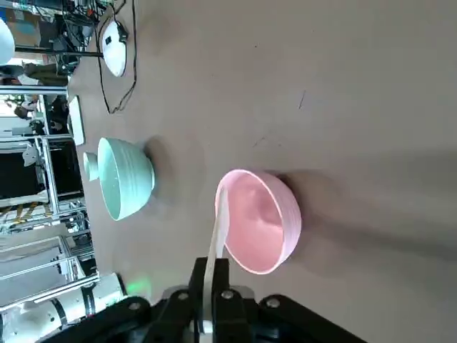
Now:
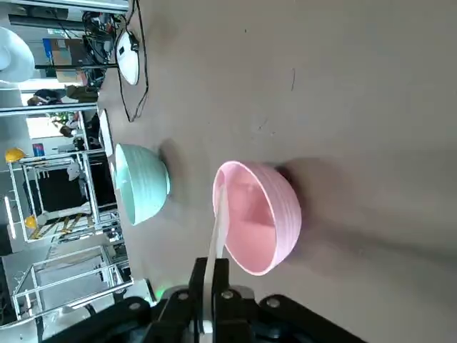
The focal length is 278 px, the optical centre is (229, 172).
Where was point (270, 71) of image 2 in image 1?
[279, 88]
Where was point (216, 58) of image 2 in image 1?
[221, 66]
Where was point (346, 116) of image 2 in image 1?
[352, 138]
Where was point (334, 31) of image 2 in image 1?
[347, 64]
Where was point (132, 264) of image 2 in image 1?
[99, 258]
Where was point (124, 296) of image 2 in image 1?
[93, 291]
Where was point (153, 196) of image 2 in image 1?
[139, 192]
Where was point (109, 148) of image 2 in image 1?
[80, 137]
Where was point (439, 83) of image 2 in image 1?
[435, 124]
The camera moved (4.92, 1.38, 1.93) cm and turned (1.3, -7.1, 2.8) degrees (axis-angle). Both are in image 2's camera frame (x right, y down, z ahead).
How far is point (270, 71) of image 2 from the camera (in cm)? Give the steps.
Match in image 1: (279, 88)
Lens distortion: small
With the camera's turn undone = (279, 88) rotated by (-1.3, 7.1, -2.8) degrees = (311, 89)
Disparity in x = 311 − 270 = 41 px
Pixels from centre = 311 − 229 = 82 px
Depth = (focal length × move right − pixels from centre × move ahead) ÷ disparity = (278 × 4.92 − 82 × 1.93) ÷ 41 = (1367.76 − 158.26) ÷ 41 = 1209.5 ÷ 41 = 29.5 cm
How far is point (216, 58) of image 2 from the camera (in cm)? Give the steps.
Match in image 1: (221, 66)
Lens distortion: small
With the camera's turn undone = (221, 66) rotated by (-1.3, 7.1, -2.8) degrees = (250, 73)
Disparity in x = 250 − 216 = 34 px
Pixels from centre = 250 − 229 = 21 px
Depth = (focal length × move right − pixels from centre × move ahead) ÷ disparity = (278 × 4.92 − 21 × 1.93) ÷ 34 = (1367.76 − 40.53) ÷ 34 = 1327.23 ÷ 34 = 39.0 cm
